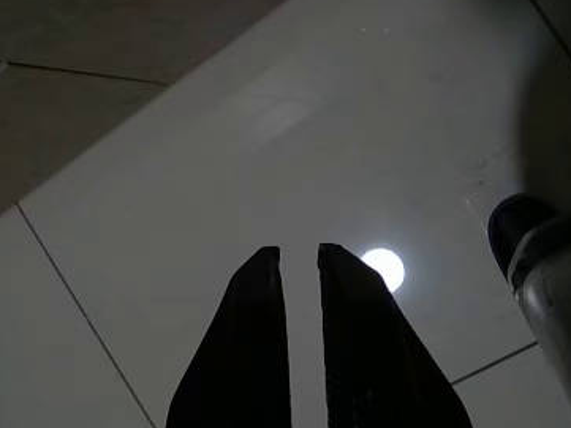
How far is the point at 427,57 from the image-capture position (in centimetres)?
59.7

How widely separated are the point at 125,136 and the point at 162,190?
0.236 ft

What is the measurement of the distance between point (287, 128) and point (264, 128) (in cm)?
2.3

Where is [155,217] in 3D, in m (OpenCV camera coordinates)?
(-0.141, 0.003, 0.669)

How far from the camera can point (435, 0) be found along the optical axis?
0.590 meters

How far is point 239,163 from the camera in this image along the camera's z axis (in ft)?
2.106

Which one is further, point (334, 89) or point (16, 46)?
point (334, 89)

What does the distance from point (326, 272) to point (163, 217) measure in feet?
1.930

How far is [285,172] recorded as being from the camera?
2.092ft

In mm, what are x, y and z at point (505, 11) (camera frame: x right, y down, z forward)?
(203, -188, 586)

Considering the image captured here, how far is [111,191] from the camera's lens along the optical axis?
67.3 cm

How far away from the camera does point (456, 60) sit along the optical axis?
0.599 metres

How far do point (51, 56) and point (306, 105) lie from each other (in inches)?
12.01

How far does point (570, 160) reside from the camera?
60.2cm

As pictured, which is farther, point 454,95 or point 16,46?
point 454,95

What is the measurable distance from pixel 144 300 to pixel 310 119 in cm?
27.3

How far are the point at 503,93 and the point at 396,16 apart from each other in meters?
0.125

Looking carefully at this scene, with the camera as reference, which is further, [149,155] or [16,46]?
[149,155]

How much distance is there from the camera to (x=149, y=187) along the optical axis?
2.175 feet

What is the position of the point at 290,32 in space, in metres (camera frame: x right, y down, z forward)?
(0.004, -0.180, 0.617)

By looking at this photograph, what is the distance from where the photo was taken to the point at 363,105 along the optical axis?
61.2cm
